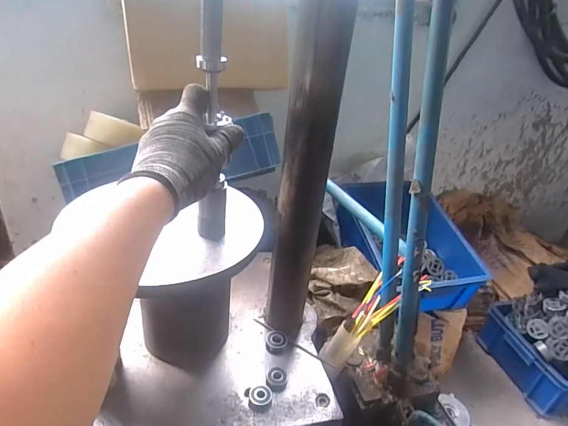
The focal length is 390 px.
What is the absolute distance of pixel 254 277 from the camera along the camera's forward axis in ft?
2.491

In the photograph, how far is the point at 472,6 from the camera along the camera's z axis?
110.6 cm

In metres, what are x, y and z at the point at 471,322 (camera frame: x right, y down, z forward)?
(0.616, 0.359, 1.280)

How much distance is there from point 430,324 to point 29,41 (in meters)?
1.188

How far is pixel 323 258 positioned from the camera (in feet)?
3.343

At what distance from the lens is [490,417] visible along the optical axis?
1014mm

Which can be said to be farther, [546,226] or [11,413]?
[546,226]

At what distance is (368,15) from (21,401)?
1.092 metres

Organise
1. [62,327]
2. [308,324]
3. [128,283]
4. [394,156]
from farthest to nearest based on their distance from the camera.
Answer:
[308,324] → [394,156] → [128,283] → [62,327]

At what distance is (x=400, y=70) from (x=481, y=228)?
3.687ft

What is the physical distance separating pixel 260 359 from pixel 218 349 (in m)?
0.066

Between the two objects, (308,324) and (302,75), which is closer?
(302,75)

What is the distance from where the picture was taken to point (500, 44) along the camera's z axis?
1169mm

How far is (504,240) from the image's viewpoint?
1.435 meters

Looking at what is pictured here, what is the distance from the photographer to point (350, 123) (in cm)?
116.9

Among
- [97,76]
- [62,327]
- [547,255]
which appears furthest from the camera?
[547,255]

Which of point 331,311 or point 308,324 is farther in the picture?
point 331,311

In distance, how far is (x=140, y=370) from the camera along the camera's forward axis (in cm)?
55.5

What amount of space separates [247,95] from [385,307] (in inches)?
21.31

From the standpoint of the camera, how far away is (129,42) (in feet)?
2.361

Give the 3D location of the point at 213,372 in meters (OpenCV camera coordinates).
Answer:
(-0.102, 0.232, 0.568)

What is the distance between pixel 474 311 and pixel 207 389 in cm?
102.0

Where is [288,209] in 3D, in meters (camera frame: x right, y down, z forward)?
(0.006, -0.005, 0.534)
